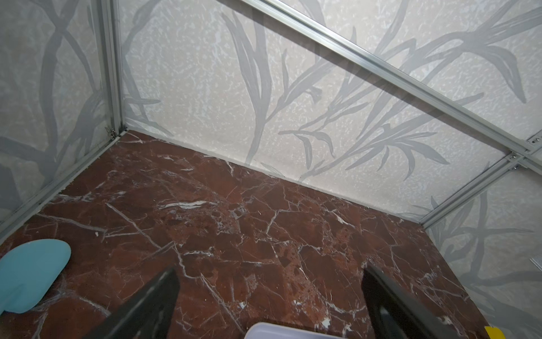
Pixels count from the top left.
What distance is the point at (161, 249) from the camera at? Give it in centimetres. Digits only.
35.3

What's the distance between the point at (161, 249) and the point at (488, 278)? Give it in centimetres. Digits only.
97.7

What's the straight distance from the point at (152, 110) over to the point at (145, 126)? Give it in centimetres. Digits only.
5.7

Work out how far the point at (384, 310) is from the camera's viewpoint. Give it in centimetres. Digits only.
7.7

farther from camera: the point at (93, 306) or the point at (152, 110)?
point at (152, 110)

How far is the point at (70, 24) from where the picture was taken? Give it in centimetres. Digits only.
35.3

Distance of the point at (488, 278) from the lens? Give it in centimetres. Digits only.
62.3

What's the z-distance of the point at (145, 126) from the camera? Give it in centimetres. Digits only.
56.7

